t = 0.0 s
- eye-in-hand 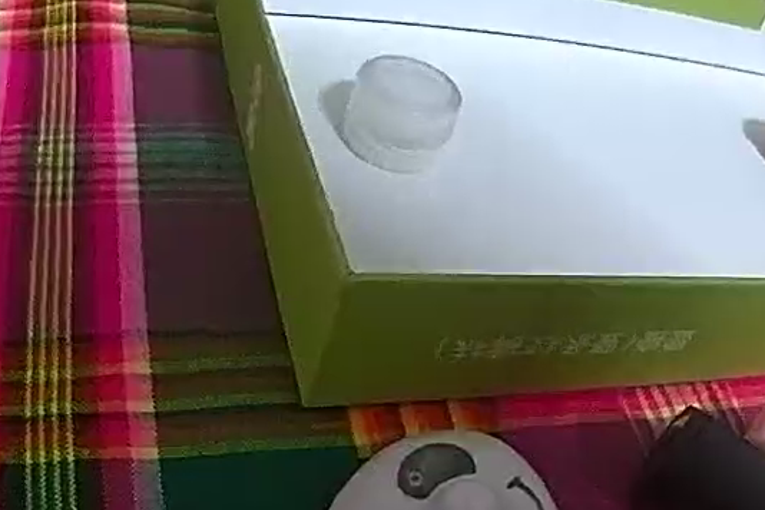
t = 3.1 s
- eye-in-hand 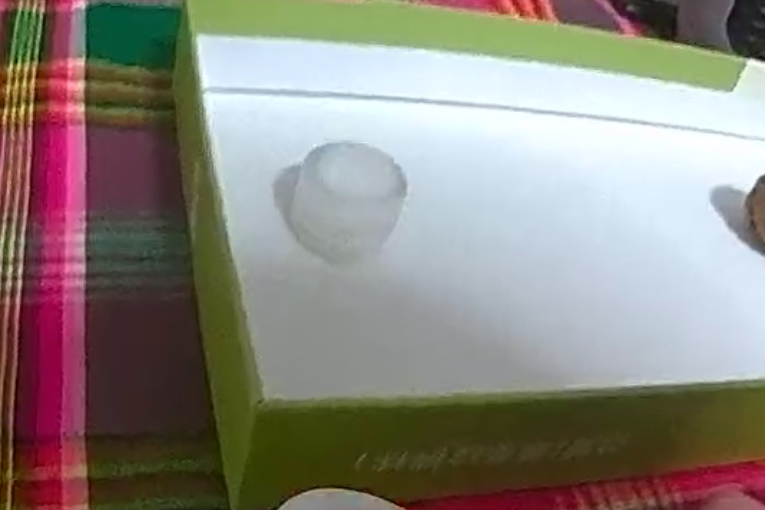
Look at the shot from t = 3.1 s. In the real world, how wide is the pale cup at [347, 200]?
3.0 cm
